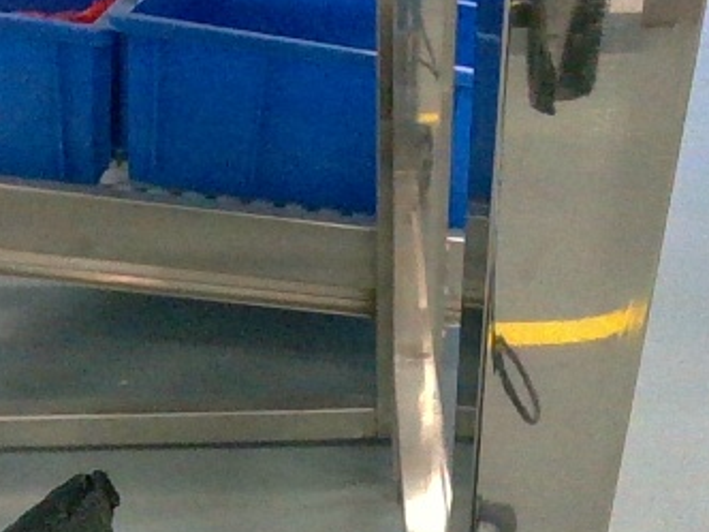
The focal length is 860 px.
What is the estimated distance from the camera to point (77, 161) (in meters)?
0.873

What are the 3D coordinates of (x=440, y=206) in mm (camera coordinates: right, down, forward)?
(75, -51, 742)

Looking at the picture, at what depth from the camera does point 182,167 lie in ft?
2.898

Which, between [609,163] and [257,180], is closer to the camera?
[609,163]

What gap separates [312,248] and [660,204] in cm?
70.1

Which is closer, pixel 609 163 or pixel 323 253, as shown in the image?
pixel 609 163

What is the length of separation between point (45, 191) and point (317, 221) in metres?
0.266

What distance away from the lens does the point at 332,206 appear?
3.009ft

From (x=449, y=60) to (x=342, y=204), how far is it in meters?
0.261

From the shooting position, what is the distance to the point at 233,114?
85.7cm

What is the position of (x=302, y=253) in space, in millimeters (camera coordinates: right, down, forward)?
(-54, -12, 880)

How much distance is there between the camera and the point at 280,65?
0.835 m

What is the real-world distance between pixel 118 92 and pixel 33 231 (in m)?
0.164

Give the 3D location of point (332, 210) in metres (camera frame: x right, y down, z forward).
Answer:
(-0.024, -0.058, 0.913)

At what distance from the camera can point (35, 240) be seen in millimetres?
872

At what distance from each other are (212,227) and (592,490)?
67.8 cm

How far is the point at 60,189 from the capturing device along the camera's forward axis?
0.854 meters

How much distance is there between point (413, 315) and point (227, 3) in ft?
1.843

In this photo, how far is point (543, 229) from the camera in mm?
186

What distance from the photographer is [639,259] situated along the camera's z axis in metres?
0.189

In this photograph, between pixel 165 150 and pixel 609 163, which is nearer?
pixel 609 163
